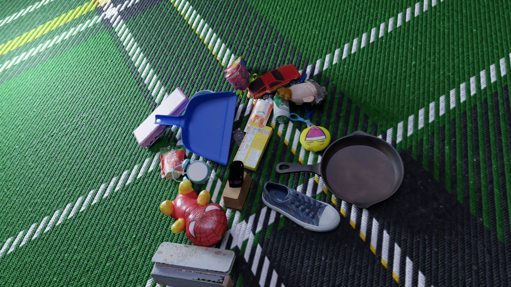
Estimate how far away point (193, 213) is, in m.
0.995
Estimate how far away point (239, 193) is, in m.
1.056
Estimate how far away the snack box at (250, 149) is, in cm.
116.4
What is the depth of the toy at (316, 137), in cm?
114.1
